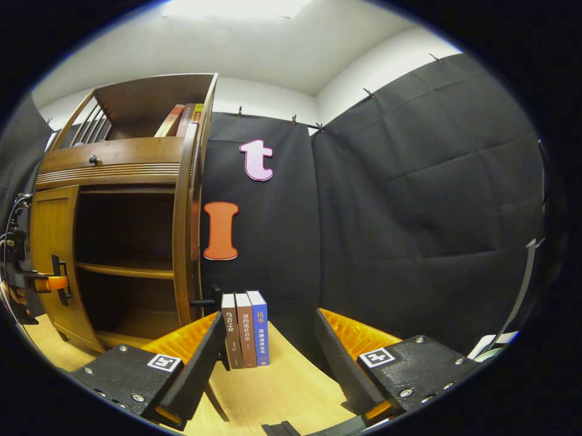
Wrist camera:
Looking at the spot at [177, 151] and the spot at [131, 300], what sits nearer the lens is the spot at [177, 151].
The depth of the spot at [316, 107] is 82.8 in.
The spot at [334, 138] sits 43.6 in from the camera.
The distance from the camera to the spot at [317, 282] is 40.7 in.
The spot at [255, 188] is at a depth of 39.7 in.
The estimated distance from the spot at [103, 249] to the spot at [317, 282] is 44.3 in.
